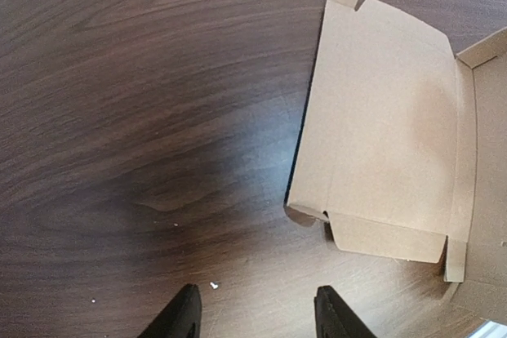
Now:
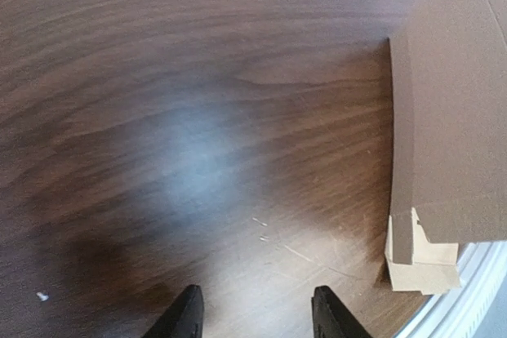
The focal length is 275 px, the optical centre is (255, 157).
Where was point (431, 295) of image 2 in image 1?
[486, 322]
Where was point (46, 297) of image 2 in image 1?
[217, 286]
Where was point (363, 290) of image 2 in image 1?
[435, 306]
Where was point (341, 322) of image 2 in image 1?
on the gripper
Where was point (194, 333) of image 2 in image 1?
on the gripper
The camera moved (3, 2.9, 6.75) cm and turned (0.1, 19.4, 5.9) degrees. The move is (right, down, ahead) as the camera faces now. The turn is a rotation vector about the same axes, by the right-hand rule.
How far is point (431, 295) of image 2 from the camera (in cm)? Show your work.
In image 1: (486, 322)
Lens distortion: too large to triangulate
Depth ≈ 20.1 cm
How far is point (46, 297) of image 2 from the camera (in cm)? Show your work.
In image 1: (217, 286)
Lens distortion: too large to triangulate
Depth ≈ 10.1 cm
